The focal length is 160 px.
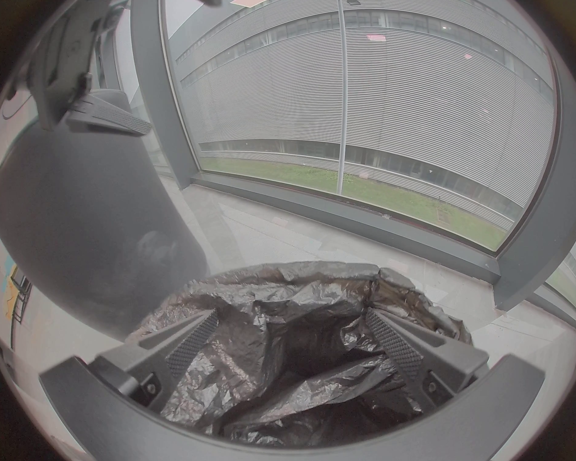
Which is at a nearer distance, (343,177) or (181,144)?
(343,177)

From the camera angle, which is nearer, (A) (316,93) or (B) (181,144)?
(A) (316,93)

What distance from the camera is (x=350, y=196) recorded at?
1.569ft

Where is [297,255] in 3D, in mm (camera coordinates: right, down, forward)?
(24, 64, 409)

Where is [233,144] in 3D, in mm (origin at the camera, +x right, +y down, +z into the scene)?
(-233, -366, 608)

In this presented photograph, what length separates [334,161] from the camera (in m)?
0.440

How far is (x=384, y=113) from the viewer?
0.284m

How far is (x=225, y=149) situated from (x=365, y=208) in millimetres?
633

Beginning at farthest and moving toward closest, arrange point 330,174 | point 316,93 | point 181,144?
point 181,144 > point 330,174 > point 316,93

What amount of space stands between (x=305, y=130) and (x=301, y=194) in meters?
0.207

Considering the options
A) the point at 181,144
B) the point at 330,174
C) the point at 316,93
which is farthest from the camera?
the point at 181,144

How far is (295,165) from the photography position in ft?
1.710

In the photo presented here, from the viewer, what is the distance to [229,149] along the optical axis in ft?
2.104

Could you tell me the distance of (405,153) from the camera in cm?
31.3

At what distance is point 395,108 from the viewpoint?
0.261m

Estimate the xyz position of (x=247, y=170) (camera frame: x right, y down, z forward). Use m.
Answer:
(-0.180, -0.264, 0.666)

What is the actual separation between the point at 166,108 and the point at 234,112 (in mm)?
440

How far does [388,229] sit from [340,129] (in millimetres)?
298

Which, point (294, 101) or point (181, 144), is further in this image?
point (181, 144)

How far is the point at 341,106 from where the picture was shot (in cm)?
32.6

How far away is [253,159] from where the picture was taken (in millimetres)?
606

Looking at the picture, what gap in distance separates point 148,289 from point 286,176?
0.526 meters

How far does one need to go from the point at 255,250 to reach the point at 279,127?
395 mm
